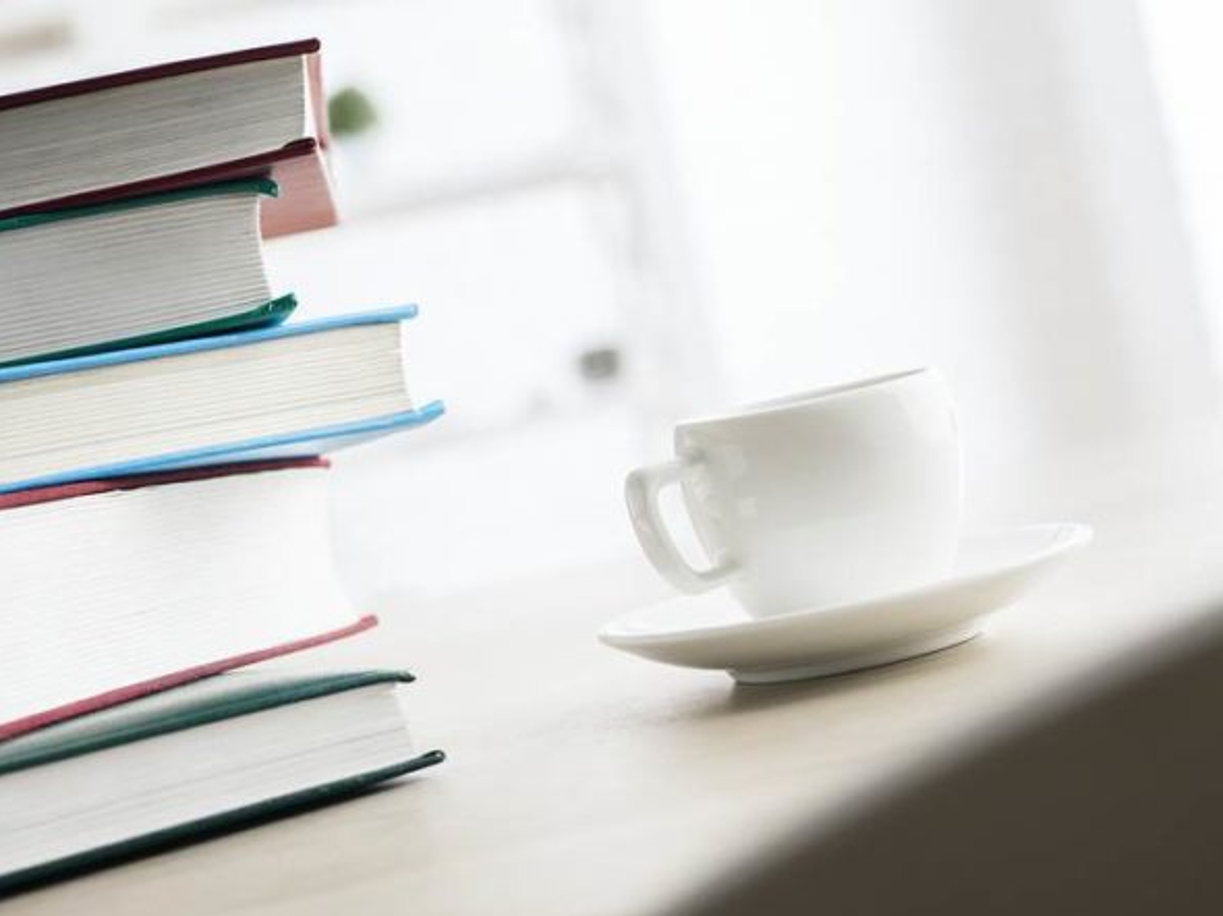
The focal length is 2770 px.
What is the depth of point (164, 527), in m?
0.782
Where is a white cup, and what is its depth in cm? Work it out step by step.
Position in the image: (813, 494)
Opposite edges: (639, 531), (962, 465)
Size in pixels = √((962 - 639)² + (531 - 465)²) = 330 px
True size ≈ 9.9 cm
Distance from the camera = focal length × true size / size in pixels = 2770 × 9.9 / 330 = 83.1 cm
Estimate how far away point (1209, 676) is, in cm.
39.9
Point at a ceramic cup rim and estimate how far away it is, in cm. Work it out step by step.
Position in the image: (805, 398)
Opposite edges: (676, 427), (933, 369)
Size in pixels = √((933 - 676)² + (427 - 369)²) = 263 px
True size ≈ 8.1 cm
Distance from the camera = focal length × true size / size in pixels = 2770 × 8.1 / 263 = 85.3 cm
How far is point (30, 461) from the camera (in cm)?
75.9
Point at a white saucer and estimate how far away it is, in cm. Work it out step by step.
Position in the image: (848, 622)
Opposite edges: (612, 647), (1089, 539)
Size in pixels = √((1089 - 612)² + (647 - 539)²) = 489 px
True size ≈ 14.1 cm
Distance from the camera = focal length × true size / size in pixels = 2770 × 14.1 / 489 = 79.9 cm
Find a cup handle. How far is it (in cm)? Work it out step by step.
Position in the image: (660, 533)
Opposite edges: (637, 469), (697, 591)
Size in pixels = √((697 - 637)² + (591 - 469)²) = 136 px
True size ≈ 4.3 cm
Distance from the camera = focal length × true size / size in pixels = 2770 × 4.3 / 136 = 87.6 cm
